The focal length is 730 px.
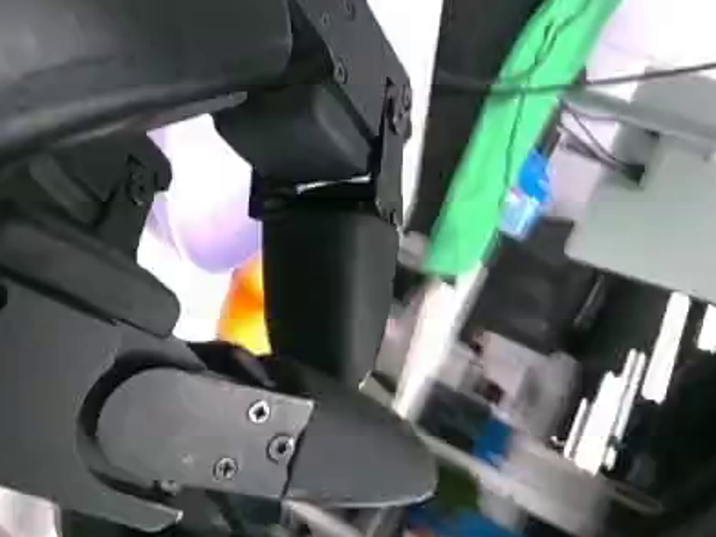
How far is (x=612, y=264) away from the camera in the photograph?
1.125 meters

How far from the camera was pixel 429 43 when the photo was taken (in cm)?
68.4

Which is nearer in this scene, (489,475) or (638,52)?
(638,52)

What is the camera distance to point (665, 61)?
69.71 inches

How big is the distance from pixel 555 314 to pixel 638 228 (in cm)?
80.2

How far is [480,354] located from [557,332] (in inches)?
105.02

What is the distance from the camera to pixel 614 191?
1.190 m

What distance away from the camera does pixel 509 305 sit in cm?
196.1

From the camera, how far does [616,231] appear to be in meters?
1.152

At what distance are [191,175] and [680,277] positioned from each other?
94.6 centimetres

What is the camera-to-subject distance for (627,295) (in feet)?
6.205

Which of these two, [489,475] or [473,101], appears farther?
[489,475]

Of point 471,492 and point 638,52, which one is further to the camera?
point 471,492

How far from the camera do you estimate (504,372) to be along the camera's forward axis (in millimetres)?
4588

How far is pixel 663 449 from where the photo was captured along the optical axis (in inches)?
171.92

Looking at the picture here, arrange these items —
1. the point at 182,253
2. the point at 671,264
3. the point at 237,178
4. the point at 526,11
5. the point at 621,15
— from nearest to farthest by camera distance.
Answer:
the point at 182,253
the point at 237,178
the point at 526,11
the point at 671,264
the point at 621,15

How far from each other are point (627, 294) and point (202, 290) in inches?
65.37

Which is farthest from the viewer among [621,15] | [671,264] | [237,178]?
[621,15]

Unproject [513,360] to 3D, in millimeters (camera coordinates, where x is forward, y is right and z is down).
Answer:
(4576, 959, 570)

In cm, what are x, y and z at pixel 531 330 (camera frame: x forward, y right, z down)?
(201.0, 47.0, 17.0)

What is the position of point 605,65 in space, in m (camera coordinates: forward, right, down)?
(1.848, 0.616, -0.512)

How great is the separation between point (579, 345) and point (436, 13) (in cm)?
150.6

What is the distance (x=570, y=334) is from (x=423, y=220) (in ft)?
3.908
